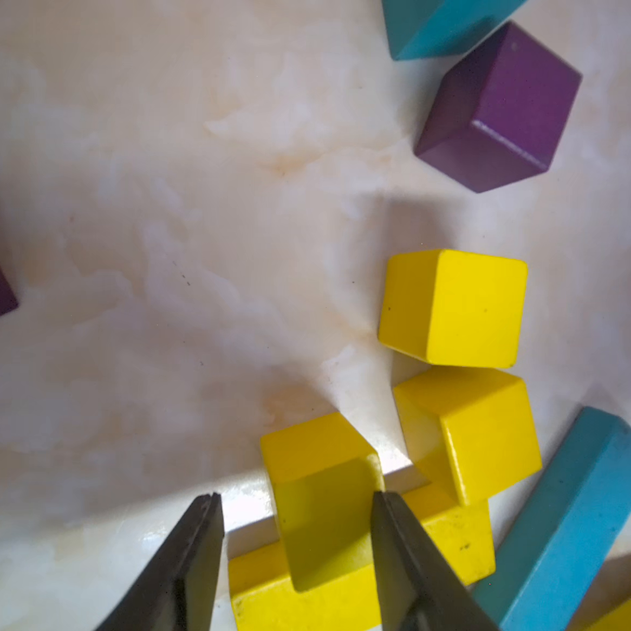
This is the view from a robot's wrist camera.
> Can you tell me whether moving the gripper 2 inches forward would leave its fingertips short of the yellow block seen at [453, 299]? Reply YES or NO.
NO
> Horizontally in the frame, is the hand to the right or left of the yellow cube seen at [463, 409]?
left
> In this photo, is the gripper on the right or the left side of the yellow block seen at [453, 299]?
left
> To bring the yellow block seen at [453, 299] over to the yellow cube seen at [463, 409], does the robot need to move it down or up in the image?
down
